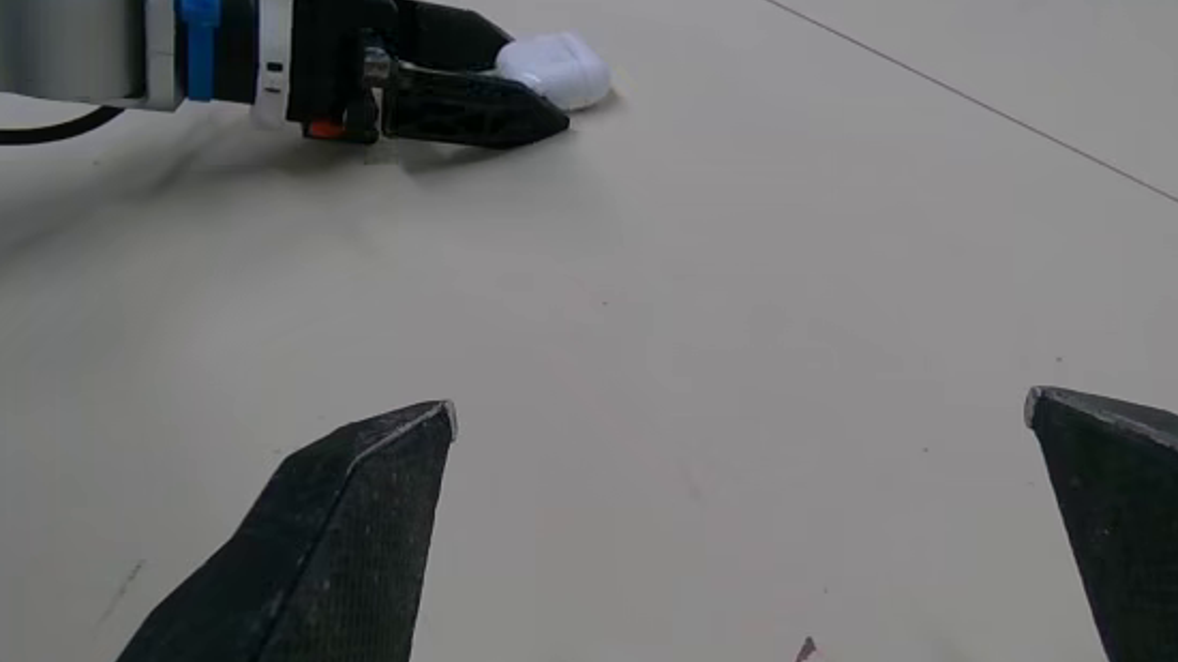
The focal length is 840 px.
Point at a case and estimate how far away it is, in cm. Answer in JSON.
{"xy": [555, 69], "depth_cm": 35.1}
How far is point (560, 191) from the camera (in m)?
0.324
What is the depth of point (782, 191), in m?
0.319
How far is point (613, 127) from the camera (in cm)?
36.4
